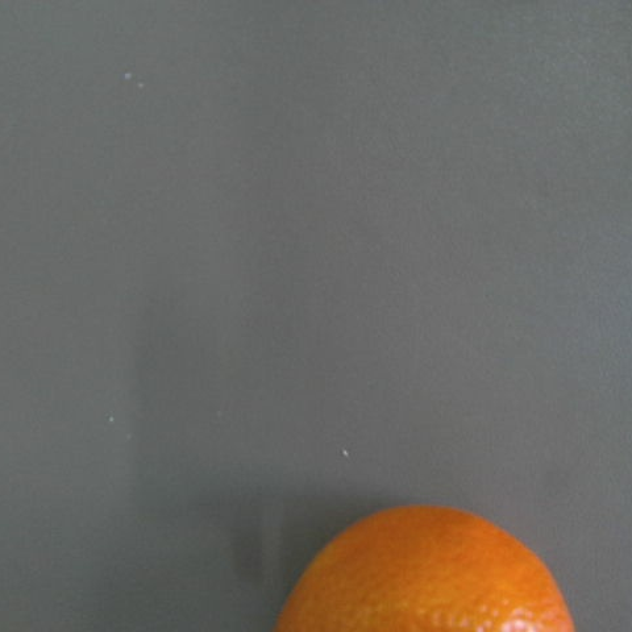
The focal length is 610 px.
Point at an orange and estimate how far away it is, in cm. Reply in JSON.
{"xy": [427, 573], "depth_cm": 13.2}
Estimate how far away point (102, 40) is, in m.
0.18
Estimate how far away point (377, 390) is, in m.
0.18
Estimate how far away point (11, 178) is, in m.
0.19
